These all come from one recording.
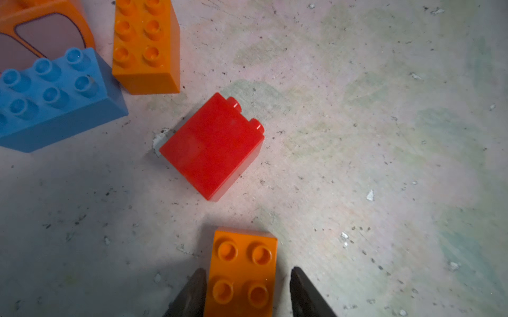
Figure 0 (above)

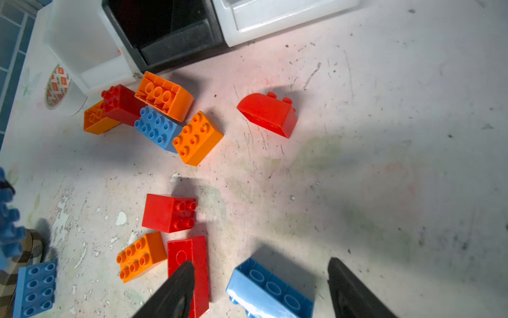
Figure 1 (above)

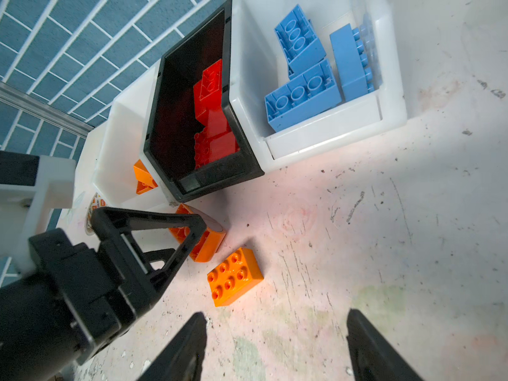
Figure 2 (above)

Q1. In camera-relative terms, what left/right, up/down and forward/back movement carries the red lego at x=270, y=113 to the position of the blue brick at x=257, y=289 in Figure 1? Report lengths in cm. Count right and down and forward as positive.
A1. (-1.2, +12.9, -1.8)

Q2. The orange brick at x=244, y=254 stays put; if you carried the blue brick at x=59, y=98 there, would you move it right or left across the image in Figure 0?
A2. right

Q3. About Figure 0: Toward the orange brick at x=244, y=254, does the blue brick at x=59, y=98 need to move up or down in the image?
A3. down

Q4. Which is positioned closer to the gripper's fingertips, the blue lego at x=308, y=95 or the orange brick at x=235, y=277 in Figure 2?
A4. orange brick

